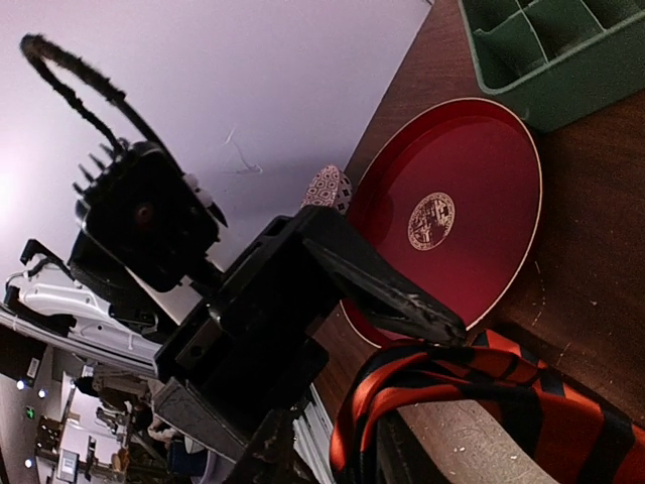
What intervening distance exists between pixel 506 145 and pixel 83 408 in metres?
2.939

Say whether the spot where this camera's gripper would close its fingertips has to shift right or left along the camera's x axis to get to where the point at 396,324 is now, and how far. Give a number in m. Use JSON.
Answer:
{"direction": "right", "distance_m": 0.027}

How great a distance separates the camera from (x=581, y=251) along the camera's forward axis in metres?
0.217

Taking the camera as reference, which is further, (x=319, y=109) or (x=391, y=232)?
(x=319, y=109)

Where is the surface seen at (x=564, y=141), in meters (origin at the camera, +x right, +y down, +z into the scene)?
(0.218, -0.089, 0.253)

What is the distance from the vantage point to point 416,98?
0.496 m

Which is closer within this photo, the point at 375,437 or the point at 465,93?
the point at 375,437

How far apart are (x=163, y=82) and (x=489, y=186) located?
20.67 inches

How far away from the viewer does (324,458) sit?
1.245 ft

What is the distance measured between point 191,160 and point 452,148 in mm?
430

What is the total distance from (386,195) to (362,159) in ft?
0.437

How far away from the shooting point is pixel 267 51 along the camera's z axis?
543 millimetres

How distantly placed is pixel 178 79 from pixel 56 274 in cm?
38.4

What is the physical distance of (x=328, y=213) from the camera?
151mm

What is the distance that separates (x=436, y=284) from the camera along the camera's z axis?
33.7 cm

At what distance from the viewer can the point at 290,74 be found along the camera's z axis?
56.9cm

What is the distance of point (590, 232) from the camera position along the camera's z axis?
8.40 inches

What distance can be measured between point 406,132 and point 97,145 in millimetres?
519

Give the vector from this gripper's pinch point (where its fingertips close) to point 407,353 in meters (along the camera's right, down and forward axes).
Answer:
(0.028, -0.013, 0.025)

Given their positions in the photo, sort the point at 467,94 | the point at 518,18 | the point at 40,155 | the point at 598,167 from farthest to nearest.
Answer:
the point at 40,155 → the point at 467,94 → the point at 518,18 → the point at 598,167

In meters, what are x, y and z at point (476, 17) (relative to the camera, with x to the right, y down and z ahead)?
(0.171, -0.255, 0.311)

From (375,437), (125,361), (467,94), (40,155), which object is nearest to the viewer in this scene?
(375,437)

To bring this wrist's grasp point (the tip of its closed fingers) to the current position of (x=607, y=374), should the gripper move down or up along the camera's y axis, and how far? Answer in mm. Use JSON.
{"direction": "down", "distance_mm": 38}

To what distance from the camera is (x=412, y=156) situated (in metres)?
0.447

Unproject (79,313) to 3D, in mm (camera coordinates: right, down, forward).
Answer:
(-255, 76, 283)

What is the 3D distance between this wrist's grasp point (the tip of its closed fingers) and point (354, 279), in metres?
0.058

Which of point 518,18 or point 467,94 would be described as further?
point 467,94
